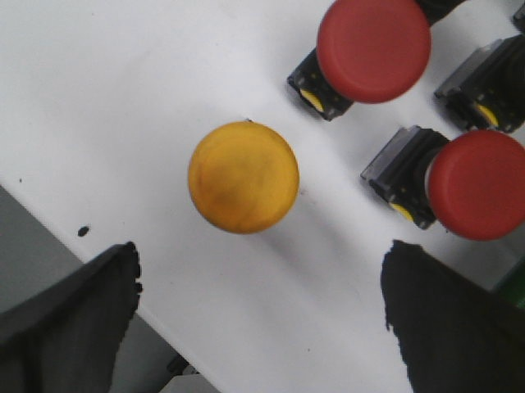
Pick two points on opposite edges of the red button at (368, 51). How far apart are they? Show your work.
Actual span ≈ 3.8 cm
Edge pixels: (317, 51), (429, 51)
Span in the image = 429 - 317 = 112 px
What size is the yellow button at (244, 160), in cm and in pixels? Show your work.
Actual span ≈ 3.8 cm
Edge pixels: (244, 121), (244, 232)
Span in the image = 232 - 121 = 111 px
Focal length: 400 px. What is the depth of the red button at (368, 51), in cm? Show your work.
Depth = focal length · actual span / span in the image = 400 · 3.8 / 112 = 13.6 cm
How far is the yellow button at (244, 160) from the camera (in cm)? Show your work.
Depth = focal length · actual span / span in the image = 400 · 3.8 / 111 = 13.7 cm
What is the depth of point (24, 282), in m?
0.891
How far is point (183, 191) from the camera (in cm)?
20.8
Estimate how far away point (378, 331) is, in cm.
22.2
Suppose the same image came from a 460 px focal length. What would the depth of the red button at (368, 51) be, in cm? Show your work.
Depth = focal length · actual span / span in the image = 460 · 3.8 / 112 = 15.6 cm
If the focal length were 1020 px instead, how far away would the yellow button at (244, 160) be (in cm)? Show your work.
Depth = focal length · actual span / span in the image = 1020 · 3.8 / 111 = 34.9 cm
